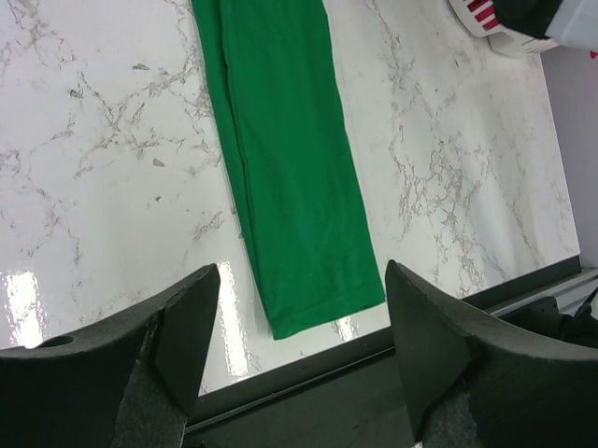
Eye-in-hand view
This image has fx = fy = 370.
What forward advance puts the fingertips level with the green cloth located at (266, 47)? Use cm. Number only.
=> 32.6
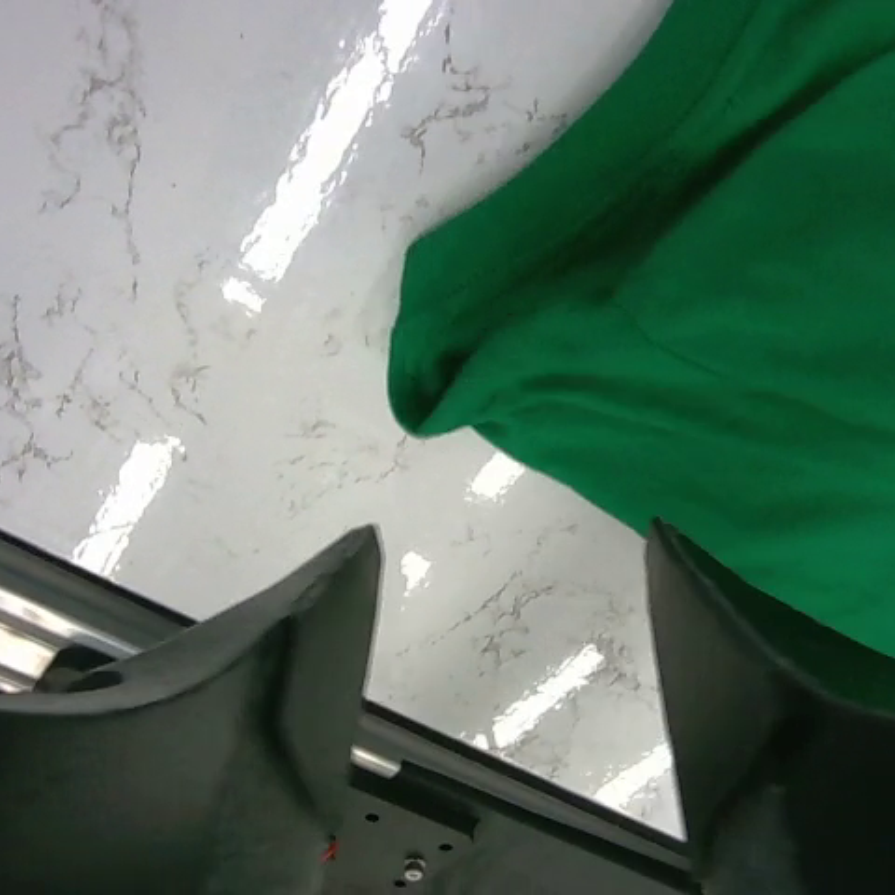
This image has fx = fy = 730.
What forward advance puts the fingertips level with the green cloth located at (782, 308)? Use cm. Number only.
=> 7.7
